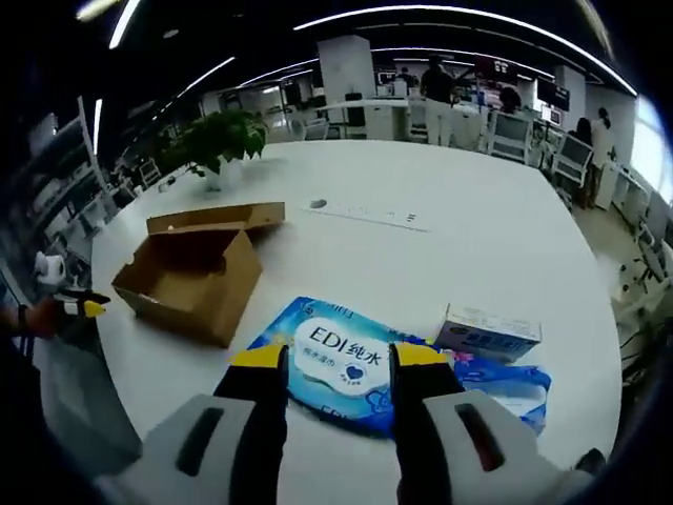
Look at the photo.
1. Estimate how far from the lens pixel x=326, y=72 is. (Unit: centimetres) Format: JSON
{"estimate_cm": 419.2}
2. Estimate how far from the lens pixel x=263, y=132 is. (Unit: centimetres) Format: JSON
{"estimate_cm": 67.2}
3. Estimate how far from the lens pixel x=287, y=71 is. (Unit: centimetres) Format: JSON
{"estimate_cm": 430.0}
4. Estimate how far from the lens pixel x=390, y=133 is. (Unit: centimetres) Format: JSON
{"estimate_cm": 272.9}
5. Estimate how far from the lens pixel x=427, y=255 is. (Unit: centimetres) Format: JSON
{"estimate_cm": 33.9}
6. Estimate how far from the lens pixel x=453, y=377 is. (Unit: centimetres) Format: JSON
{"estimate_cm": 6.8}
